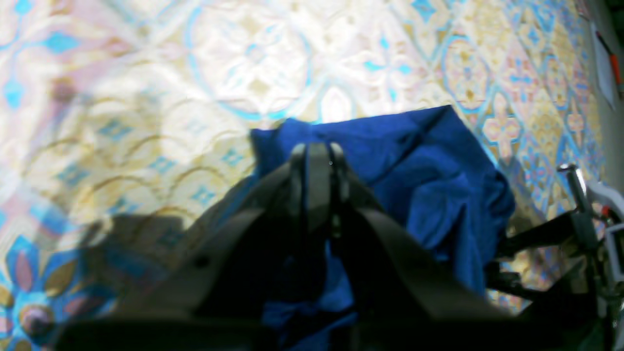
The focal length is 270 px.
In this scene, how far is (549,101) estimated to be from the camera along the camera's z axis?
1.315 feet

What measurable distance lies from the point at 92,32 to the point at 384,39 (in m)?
0.212

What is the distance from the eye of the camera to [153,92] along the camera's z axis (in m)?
0.148

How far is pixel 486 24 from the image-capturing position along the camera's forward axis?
1.074 ft

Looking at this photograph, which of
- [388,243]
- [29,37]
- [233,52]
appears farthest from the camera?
[233,52]

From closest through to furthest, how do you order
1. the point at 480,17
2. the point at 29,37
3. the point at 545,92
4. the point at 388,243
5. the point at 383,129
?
the point at 388,243 < the point at 29,37 < the point at 383,129 < the point at 480,17 < the point at 545,92

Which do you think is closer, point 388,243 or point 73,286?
point 388,243

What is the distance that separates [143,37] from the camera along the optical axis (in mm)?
148

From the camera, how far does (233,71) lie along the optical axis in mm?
171

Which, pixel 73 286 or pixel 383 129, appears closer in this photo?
pixel 73 286

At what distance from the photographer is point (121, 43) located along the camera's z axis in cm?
14.3

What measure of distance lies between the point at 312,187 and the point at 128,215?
108mm

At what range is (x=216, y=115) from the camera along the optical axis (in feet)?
0.538

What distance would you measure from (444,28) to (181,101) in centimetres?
27.8

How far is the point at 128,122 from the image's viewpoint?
14.2 centimetres

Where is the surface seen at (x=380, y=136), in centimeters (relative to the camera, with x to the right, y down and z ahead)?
(4.9, -3.3, 20.6)

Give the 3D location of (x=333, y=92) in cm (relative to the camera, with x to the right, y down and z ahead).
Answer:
(1.3, -6.7, 20.8)

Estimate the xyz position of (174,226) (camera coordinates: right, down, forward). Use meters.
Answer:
(-0.080, 0.027, 0.149)

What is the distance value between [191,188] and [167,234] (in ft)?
0.093

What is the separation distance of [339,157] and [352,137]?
3.69 inches

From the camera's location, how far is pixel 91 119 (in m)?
0.134

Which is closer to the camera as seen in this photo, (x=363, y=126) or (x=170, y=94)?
(x=170, y=94)

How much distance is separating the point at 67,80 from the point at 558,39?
2.107 ft
